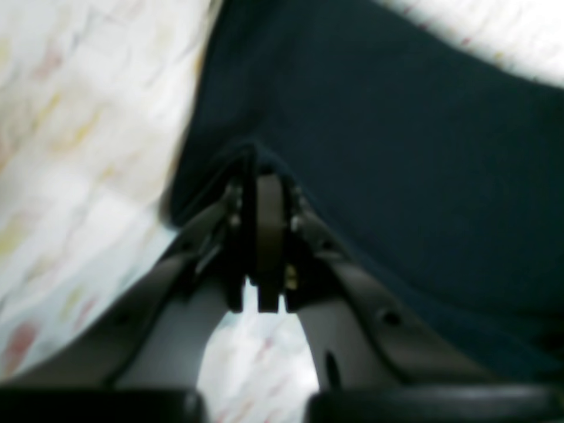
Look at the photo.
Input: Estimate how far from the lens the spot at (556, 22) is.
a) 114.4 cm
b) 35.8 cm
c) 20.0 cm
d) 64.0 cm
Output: b)
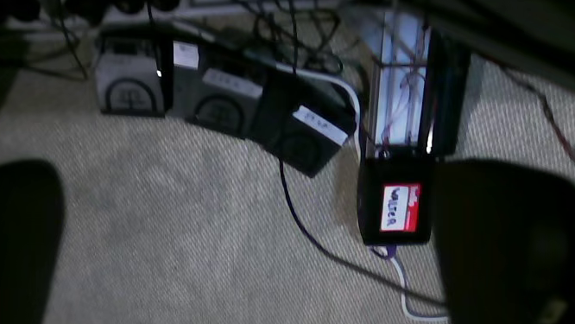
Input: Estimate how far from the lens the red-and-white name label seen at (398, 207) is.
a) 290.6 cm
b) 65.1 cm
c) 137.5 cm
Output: b)
